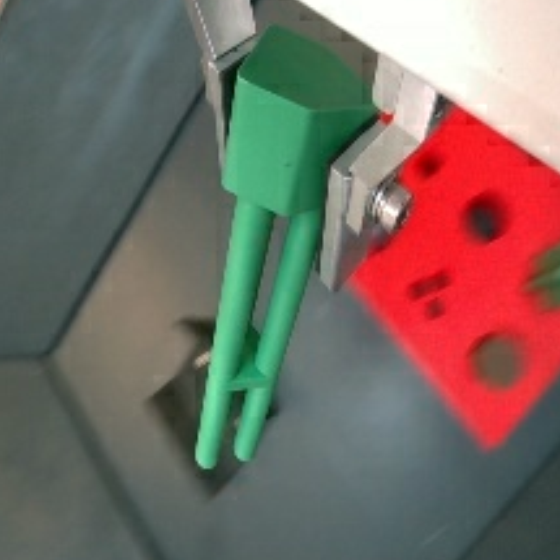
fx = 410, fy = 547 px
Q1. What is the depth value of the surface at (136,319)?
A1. 54.6 cm from the camera.

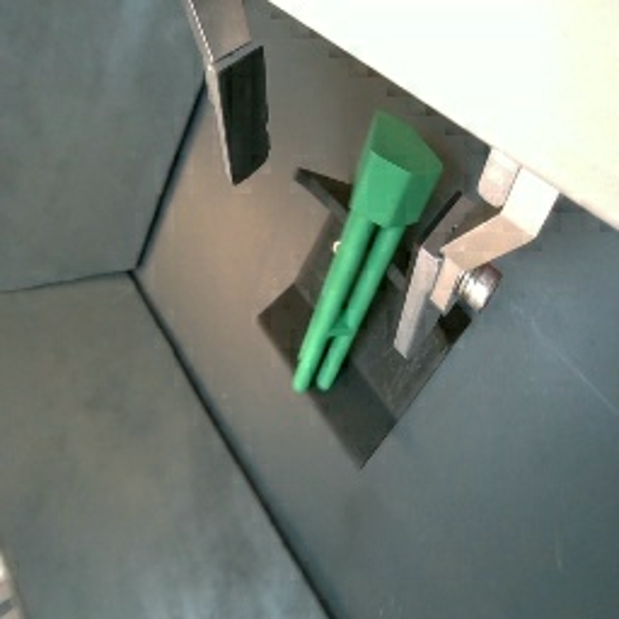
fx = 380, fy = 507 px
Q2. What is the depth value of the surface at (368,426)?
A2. 28.0 cm from the camera.

